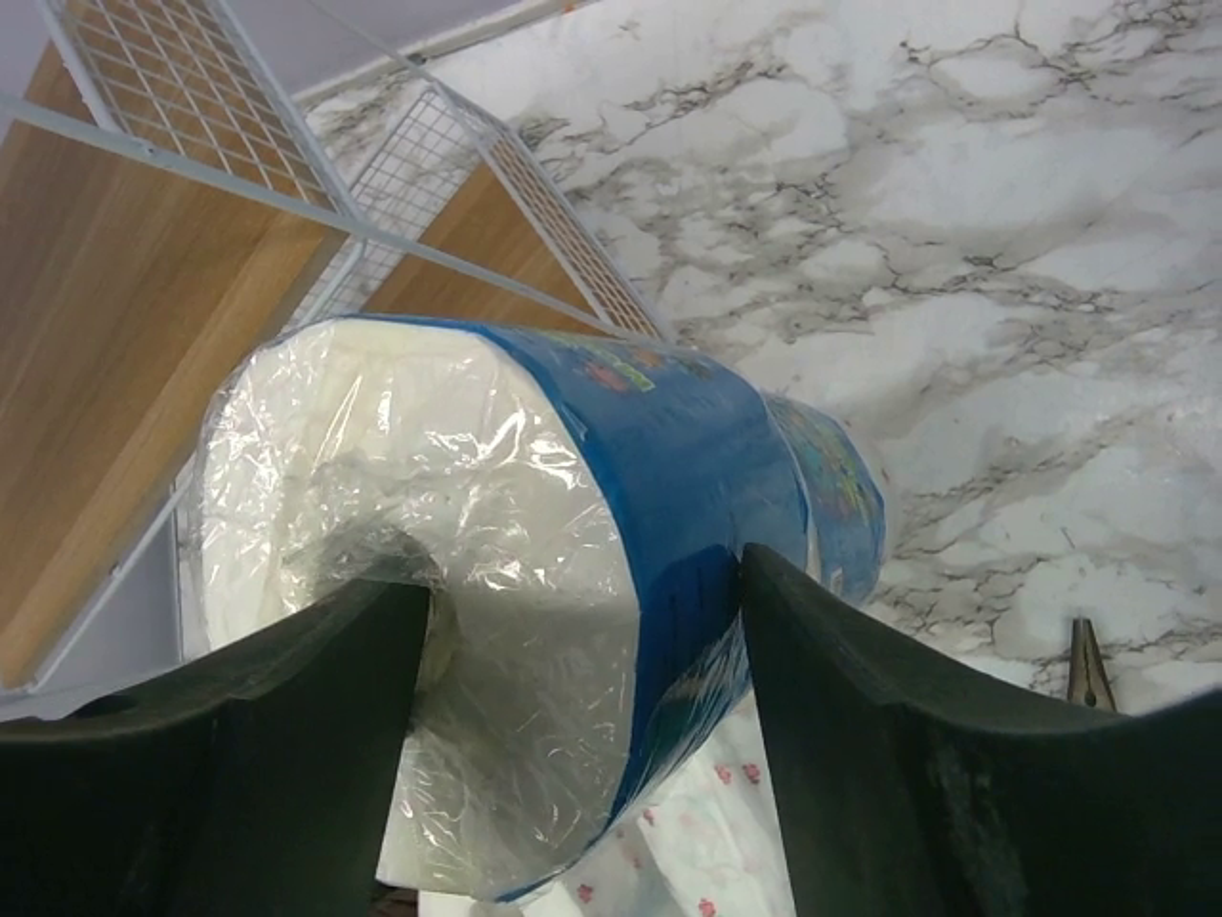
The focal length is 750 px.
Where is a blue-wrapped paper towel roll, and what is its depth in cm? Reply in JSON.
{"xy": [575, 486], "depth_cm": 10.9}
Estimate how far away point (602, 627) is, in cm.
11.0
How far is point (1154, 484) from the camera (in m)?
0.346
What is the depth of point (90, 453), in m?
0.304
